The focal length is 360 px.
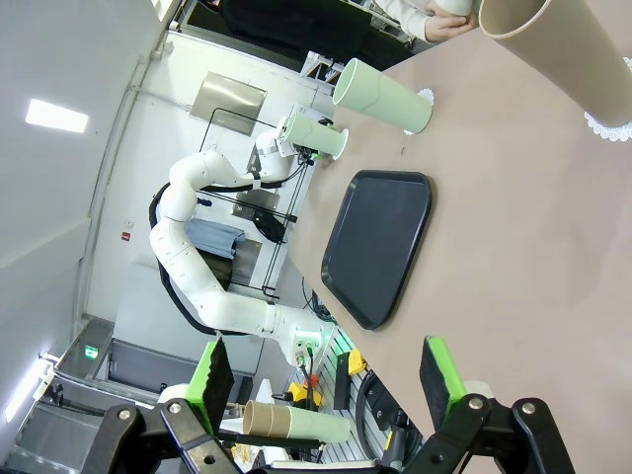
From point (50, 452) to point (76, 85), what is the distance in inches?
133.98

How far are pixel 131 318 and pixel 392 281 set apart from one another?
435.7 centimetres

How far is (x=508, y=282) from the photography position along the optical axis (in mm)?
339

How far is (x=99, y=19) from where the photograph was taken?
2004 millimetres

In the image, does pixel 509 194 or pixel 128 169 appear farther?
pixel 128 169

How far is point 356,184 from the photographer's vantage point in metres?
0.790

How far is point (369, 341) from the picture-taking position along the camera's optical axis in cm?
56.4

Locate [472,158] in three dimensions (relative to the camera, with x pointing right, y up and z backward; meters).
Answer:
(0.205, 0.119, -0.444)

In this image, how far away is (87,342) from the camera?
4.165m

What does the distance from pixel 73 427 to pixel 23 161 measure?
269.0cm

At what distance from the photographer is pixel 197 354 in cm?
433.3

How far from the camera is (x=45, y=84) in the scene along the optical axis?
5.748ft

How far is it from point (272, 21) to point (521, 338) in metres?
2.379

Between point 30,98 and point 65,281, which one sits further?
point 65,281

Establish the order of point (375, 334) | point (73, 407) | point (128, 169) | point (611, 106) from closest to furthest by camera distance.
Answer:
point (611, 106) < point (375, 334) < point (73, 407) < point (128, 169)

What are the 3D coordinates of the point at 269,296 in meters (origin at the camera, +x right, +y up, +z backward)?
(-0.664, -0.647, -4.561)

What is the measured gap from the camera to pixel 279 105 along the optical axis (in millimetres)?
4199

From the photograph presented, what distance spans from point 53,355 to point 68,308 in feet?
2.345

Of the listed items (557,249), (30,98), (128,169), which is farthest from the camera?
(128,169)

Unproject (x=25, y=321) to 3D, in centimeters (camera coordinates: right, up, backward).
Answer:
(-270.7, -68.6, -243.4)

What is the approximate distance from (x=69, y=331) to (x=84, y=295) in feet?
1.739

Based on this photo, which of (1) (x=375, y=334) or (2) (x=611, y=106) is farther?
(1) (x=375, y=334)

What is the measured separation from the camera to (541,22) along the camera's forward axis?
0.171 m
